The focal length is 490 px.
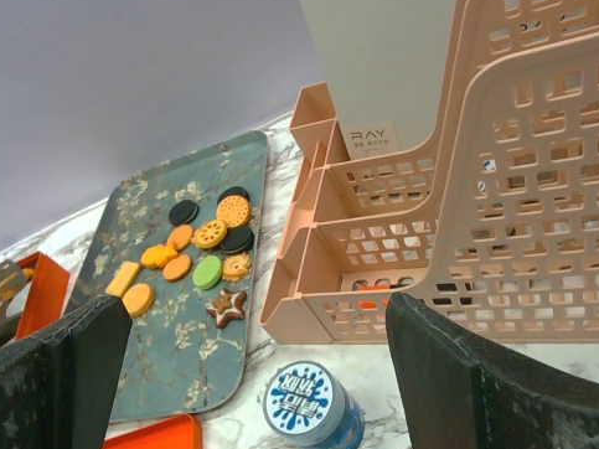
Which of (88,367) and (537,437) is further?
(88,367)

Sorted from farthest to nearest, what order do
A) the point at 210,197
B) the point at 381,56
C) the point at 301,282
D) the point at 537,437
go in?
1. the point at 210,197
2. the point at 381,56
3. the point at 301,282
4. the point at 537,437

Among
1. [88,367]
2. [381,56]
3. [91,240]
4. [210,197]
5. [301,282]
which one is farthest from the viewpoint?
[91,240]

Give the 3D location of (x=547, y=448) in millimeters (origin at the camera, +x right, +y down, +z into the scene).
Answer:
(31, 28, 61)

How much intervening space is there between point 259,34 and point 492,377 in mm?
698

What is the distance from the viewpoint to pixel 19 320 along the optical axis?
659 mm

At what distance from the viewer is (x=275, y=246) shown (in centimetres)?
60.3

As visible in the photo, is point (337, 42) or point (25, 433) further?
point (337, 42)

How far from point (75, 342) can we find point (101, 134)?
0.744 meters

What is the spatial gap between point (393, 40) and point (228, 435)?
0.406 meters

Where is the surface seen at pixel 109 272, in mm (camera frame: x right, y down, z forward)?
(-283, 71, 706)

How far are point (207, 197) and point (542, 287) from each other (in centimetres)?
49.2

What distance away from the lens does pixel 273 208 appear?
2.139 feet

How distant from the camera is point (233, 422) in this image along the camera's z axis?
46.9cm

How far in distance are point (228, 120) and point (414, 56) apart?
402mm

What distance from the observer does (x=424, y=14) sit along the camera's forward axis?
0.433 meters

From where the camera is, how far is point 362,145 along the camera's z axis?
541 mm

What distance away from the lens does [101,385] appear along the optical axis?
123 mm

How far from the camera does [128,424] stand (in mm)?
516

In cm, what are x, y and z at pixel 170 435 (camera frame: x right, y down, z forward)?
(-13.3, 21.9, 48.6)

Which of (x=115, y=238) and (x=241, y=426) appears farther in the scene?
(x=115, y=238)

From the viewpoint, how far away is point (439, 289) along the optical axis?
1.241 ft

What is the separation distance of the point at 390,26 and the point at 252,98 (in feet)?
1.181
